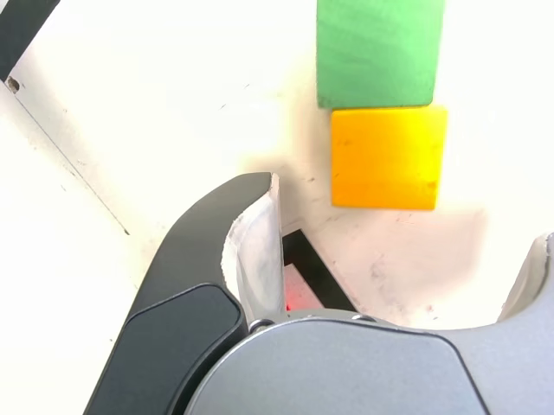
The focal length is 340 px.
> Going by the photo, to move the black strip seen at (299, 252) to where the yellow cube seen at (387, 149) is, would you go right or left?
right
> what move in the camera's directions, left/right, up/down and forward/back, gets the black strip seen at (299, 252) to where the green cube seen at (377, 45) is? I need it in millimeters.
20 to the right; 81 up; 90 back
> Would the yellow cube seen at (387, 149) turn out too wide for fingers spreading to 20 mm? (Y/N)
Y
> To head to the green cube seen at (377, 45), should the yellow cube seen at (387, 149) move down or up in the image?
up
